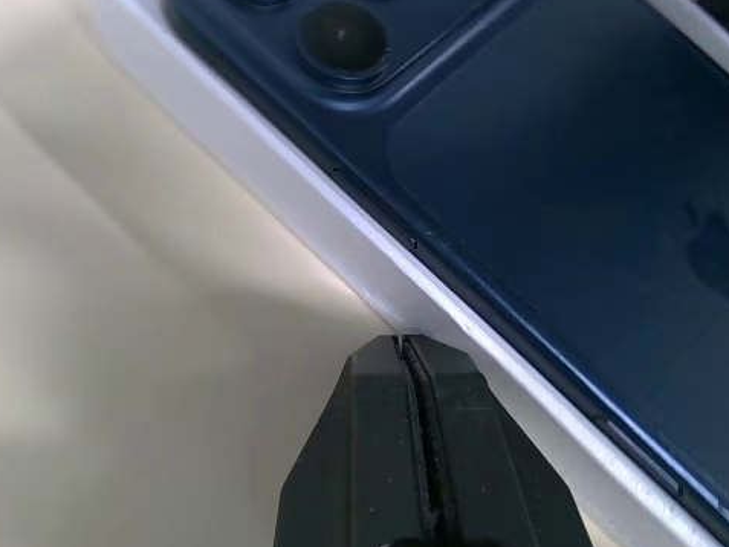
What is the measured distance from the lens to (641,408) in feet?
0.289

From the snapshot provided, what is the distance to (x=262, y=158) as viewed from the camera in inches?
3.79

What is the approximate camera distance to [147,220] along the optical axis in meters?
0.106

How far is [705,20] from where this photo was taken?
123 mm

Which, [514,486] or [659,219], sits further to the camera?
[659,219]

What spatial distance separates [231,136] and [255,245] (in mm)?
21

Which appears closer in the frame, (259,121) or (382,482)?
(382,482)

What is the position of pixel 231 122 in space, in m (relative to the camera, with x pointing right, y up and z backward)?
(-0.021, 0.024, -0.095)

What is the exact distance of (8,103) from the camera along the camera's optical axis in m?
0.108

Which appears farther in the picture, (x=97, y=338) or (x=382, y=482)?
(x=97, y=338)

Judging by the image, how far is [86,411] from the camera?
92 millimetres

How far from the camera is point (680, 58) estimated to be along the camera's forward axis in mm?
117

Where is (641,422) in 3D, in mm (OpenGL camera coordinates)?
(40, -22, -87)

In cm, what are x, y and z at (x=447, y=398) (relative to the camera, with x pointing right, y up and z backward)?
(1.0, -1.5, -7.1)

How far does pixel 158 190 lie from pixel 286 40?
3.5 centimetres

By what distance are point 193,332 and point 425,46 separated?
0.202ft

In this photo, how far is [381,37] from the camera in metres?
0.097

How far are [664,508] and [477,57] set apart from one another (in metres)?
0.077

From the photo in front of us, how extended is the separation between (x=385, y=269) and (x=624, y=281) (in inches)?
1.49

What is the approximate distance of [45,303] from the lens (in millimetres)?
97
